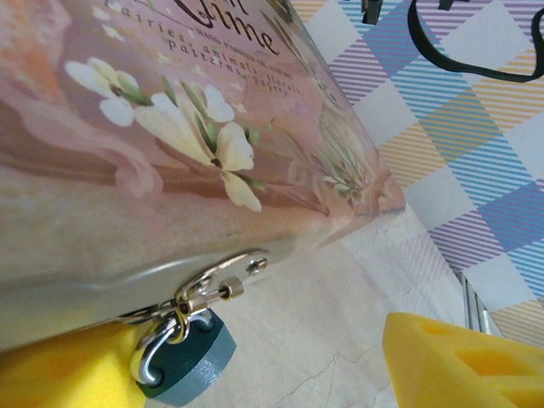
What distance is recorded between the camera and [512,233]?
53.6 cm

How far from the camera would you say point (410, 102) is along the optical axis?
561mm

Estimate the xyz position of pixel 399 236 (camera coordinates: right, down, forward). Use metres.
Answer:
(0.163, 0.039, 0.412)

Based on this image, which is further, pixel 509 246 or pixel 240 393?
pixel 509 246

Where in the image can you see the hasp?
(223, 281)

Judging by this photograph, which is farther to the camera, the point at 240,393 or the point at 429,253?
the point at 429,253

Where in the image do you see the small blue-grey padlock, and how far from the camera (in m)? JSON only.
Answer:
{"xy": [183, 361], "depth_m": 0.079}

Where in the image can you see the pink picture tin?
(171, 137)

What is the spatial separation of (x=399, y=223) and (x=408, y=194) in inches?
6.91

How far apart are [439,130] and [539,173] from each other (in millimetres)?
156

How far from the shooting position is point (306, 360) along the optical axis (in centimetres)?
17.9

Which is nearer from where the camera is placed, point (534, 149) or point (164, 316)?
point (164, 316)

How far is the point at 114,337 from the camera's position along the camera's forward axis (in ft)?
0.245

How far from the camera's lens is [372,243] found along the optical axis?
0.334 m

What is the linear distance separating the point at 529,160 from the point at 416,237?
22.5 cm

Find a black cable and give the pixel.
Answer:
[466, 69]

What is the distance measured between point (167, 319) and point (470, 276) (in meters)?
0.639

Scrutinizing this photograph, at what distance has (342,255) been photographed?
0.894 feet

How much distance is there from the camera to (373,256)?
1.049 feet

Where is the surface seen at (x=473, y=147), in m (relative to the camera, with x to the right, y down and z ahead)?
(0.333, -0.093, 0.534)

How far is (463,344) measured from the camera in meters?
0.071
